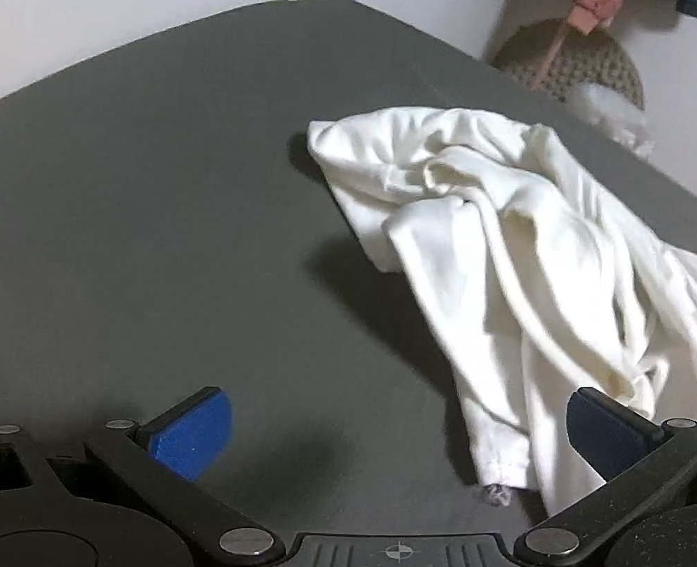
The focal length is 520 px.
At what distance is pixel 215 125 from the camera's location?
1.131 ft

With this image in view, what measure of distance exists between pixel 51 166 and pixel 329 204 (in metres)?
0.178

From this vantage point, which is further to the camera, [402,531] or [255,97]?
[255,97]

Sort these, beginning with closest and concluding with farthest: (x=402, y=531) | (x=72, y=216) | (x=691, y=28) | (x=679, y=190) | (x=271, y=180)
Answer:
(x=402, y=531) < (x=72, y=216) < (x=271, y=180) < (x=679, y=190) < (x=691, y=28)

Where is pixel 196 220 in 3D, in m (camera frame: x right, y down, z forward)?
(-0.085, -0.035, 0.284)

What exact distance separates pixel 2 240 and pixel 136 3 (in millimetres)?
267

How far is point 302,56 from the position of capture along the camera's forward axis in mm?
444

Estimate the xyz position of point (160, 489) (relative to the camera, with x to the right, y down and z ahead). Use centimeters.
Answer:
(-3.1, 3.3, 7.7)

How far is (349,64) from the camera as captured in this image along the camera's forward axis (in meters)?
0.459

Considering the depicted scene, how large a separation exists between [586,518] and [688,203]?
1.803 ft

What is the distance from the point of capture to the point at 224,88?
0.379 metres

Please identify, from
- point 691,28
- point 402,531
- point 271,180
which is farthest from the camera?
point 691,28

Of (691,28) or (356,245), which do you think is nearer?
(356,245)

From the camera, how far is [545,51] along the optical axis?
1325 millimetres

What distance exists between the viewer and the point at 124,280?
245 mm

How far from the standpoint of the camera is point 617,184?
17.89 inches

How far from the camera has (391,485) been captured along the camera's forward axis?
214mm

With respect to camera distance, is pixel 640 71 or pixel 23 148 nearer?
pixel 23 148

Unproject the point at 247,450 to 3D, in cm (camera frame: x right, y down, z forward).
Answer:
(-4.3, 7.0, 20.9)

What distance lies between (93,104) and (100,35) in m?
0.099

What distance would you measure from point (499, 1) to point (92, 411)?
147.9 cm

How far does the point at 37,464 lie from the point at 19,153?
27.9 cm

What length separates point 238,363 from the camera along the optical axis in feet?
0.771
